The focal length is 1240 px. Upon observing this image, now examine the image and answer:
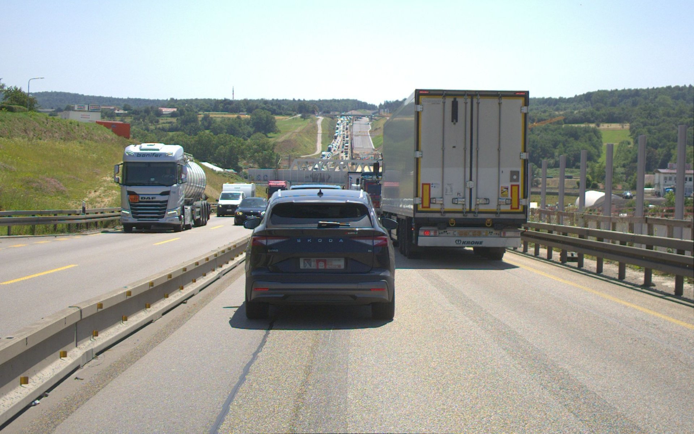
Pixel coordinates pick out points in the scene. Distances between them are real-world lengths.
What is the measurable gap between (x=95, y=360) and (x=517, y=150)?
1797cm

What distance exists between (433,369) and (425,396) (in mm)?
1574

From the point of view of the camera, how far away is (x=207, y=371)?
425 inches

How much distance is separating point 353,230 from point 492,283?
890 centimetres

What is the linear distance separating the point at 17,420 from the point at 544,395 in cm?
407

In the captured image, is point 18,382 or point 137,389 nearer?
point 18,382

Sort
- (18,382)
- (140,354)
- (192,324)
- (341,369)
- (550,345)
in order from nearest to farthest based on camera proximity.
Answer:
1. (18,382)
2. (341,369)
3. (140,354)
4. (550,345)
5. (192,324)

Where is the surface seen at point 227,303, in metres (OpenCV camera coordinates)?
(-1.66, 1.28, 17.52)

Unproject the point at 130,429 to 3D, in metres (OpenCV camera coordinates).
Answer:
(-1.40, 1.41, 8.11)

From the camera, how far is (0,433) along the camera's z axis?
770 cm

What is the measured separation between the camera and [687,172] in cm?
3701

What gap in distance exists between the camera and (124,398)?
9405 mm

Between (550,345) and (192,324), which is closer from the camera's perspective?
(550,345)

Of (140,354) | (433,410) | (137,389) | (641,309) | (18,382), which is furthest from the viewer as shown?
(641,309)

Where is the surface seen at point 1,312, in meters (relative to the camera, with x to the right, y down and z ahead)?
(-4.48, 1.29, 16.16)

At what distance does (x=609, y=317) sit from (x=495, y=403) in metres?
7.45

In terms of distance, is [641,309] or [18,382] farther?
[641,309]

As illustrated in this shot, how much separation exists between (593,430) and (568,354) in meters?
3.93

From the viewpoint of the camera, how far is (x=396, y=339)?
13363mm

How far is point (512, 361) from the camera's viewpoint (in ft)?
38.2

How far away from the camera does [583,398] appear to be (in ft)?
31.2

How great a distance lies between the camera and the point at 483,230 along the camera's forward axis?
27905 millimetres

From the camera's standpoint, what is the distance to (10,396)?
27.2ft
